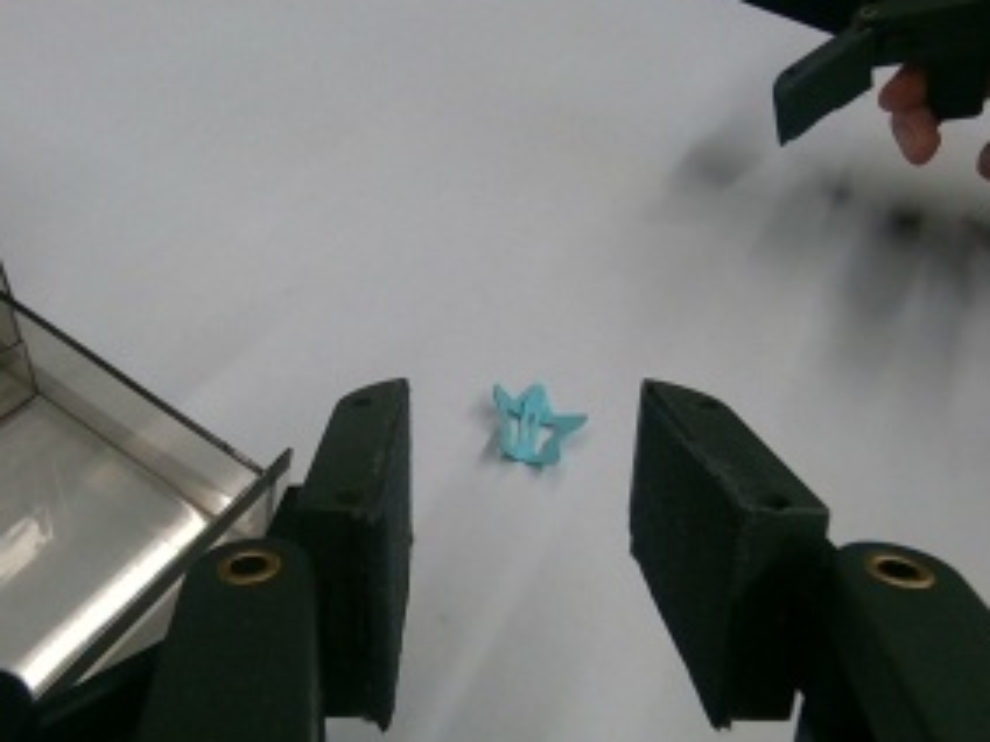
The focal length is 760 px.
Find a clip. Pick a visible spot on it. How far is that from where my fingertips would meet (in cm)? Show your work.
Where the fingertips would meet: at (527, 439), depth ≈ 11.2 cm
Clip: at (533, 425), depth ≈ 19.6 cm
Forward = object depth - fingertip depth = 19.6 - 11.2 = 8.4 cm
Right of the fingertips ≈ 1.0 cm
Down from the fingertips ≈ 0.1 cm
Straight-line distance = √(forward² + right² + down²) = √(8.4² + 1.0² + 0.1²) = 8.5 cm
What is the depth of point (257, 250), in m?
0.224
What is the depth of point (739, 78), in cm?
38.6
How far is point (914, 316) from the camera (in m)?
0.269
